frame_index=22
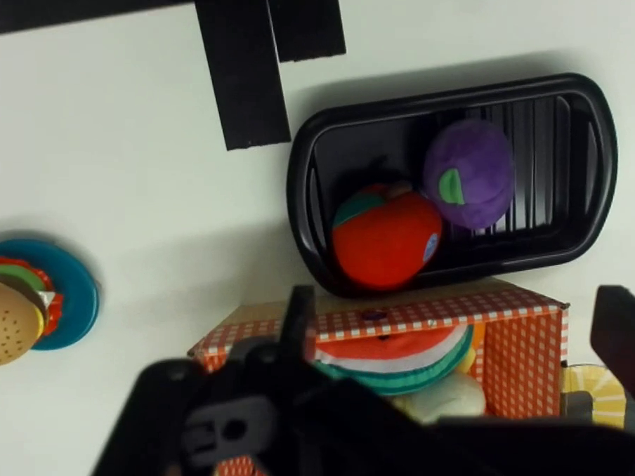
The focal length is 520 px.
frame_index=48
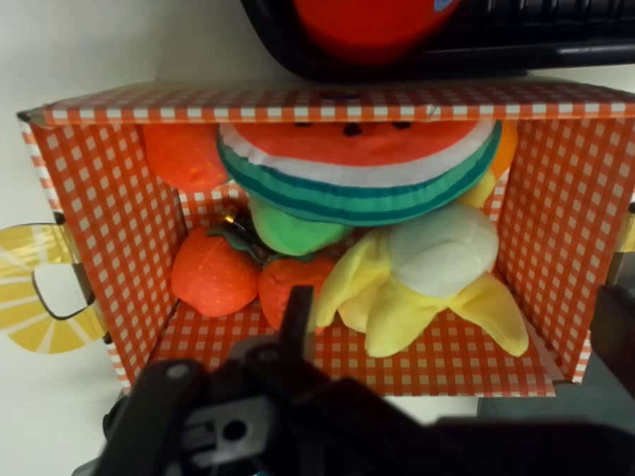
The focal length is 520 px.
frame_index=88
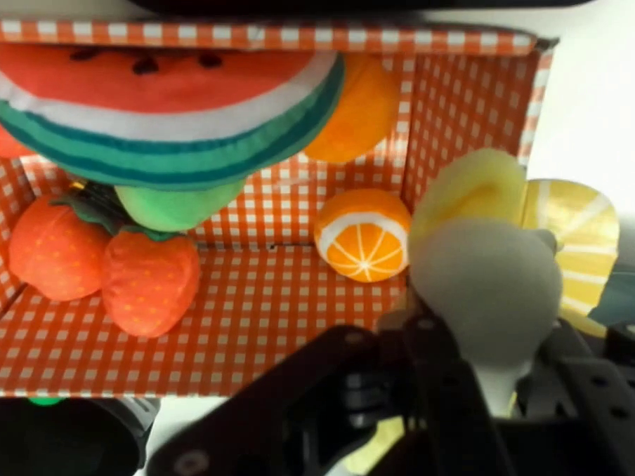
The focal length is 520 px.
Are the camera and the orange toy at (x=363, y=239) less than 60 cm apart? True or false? true
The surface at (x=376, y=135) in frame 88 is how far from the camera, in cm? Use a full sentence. The depth of the surface at (x=376, y=135) in frame 88 is 24.5 cm.
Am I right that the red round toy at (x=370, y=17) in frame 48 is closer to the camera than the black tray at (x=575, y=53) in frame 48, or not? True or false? true
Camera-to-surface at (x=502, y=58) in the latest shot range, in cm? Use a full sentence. The camera depth at the surface at (x=502, y=58) in the latest shot is 18.7 cm.
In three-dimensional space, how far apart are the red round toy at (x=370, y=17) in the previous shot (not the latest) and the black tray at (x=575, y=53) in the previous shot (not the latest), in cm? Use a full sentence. In the real scene, the red round toy at (x=370, y=17) in the previous shot (not the latest) and the black tray at (x=575, y=53) in the previous shot (not the latest) are separated by 11.9 cm, point to point.
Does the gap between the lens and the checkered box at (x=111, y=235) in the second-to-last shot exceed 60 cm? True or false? false
